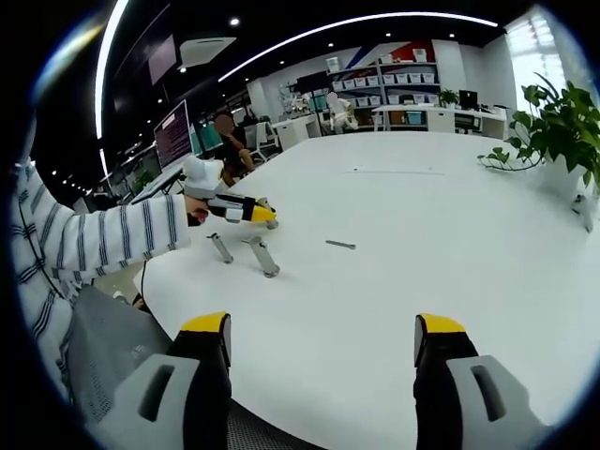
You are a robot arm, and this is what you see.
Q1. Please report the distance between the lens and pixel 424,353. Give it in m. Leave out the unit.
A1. 0.097

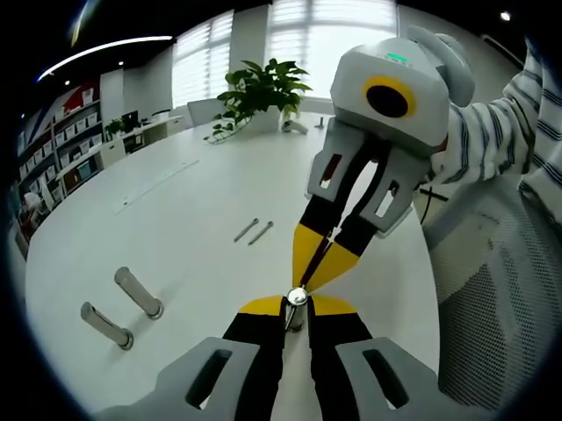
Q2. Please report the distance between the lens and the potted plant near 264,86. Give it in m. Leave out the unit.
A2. 0.650

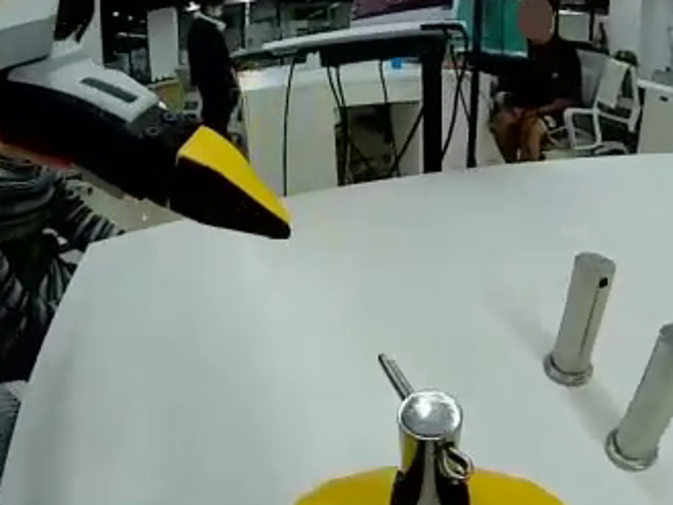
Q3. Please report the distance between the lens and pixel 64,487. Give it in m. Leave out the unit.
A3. 0.152

